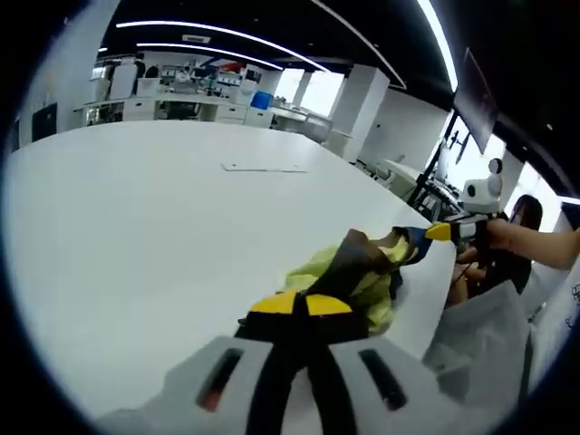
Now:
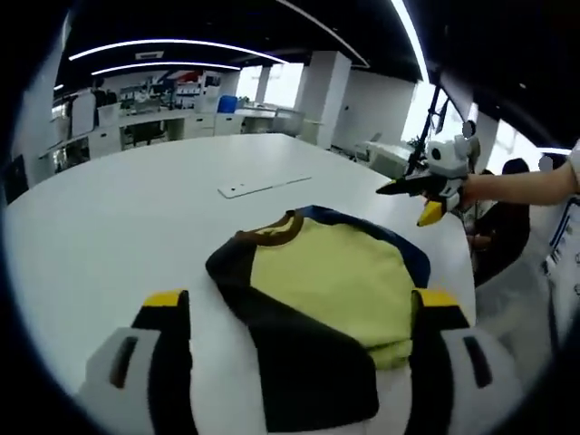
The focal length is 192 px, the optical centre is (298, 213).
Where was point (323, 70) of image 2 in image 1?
[361, 84]
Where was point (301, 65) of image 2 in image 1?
[341, 76]
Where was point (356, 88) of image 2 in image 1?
[391, 108]
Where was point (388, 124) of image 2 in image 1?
[416, 149]
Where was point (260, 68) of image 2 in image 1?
[302, 72]
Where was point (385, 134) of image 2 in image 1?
[409, 157]
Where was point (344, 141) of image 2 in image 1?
[370, 158]
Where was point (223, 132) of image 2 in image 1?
[251, 125]
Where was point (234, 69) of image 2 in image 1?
[276, 68]
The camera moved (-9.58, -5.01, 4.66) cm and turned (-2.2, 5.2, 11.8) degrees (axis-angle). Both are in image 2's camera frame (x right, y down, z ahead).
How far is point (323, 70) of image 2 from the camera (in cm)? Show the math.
Match in image 1: (361, 84)
Lens distortion: too large to triangulate
Depth by eye ≈ 359.1 cm
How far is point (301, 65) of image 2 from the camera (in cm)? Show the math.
Match in image 1: (341, 76)
Lens distortion: too large to triangulate
Depth by eye ≈ 451.1 cm
